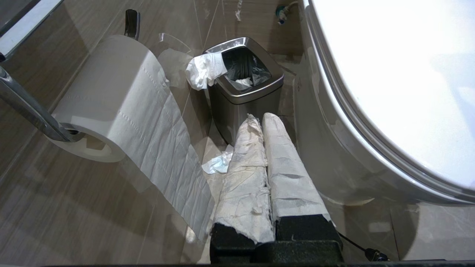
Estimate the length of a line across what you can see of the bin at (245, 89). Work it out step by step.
True size: about 20.6 cm
Edge pixels: (209, 96), (283, 83)
Size in pixels = sqrt((283 - 209)^2 + (96 - 83)^2) = 75 px
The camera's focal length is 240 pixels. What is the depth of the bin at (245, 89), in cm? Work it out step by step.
Distance = focal length * true size / size in pixels = 240 * 20.6 / 75 = 65.9 cm
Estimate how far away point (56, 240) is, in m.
0.245
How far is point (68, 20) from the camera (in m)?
0.234
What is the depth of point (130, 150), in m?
0.198
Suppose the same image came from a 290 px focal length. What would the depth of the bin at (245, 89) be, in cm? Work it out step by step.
Distance = focal length * true size / size in pixels = 290 * 20.6 / 75 = 79.7 cm
